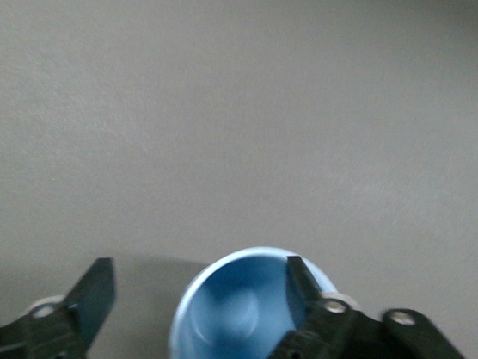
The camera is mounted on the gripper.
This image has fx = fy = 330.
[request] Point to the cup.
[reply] <236, 312>
